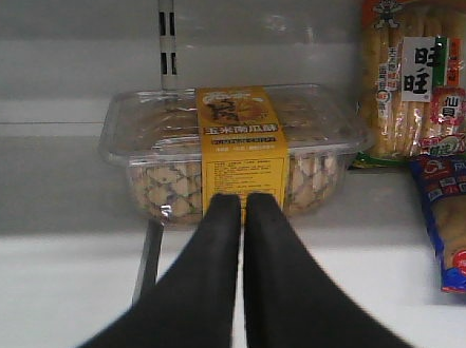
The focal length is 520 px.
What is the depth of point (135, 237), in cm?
46.6
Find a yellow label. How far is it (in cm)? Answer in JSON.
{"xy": [245, 152], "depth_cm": 43.1}
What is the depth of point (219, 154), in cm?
42.9
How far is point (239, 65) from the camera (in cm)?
62.5
